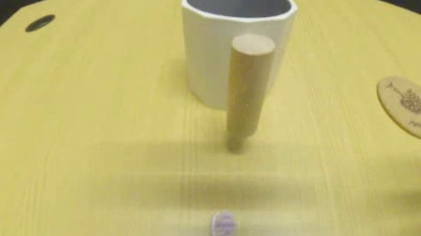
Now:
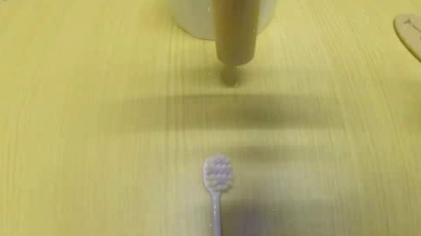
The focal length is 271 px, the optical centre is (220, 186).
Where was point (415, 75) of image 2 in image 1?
[392, 137]
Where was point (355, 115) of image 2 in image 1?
[337, 176]
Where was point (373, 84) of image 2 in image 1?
[354, 148]
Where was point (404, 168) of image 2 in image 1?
[377, 219]
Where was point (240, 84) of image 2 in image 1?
[243, 151]
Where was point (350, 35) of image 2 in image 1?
[337, 103]
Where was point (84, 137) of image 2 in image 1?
[109, 186]
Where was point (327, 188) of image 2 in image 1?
out of view
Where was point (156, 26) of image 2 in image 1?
[172, 91]
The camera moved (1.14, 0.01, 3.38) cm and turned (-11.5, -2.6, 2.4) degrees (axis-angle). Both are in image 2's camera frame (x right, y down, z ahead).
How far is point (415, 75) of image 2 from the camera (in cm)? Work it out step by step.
Match in image 1: (392, 137)
Lens distortion: too large to triangulate
Depth by eye ≈ 15.9 cm
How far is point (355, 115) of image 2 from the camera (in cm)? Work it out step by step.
Match in image 1: (337, 176)
Lens distortion: too large to triangulate
Depth by eye ≈ 15.3 cm
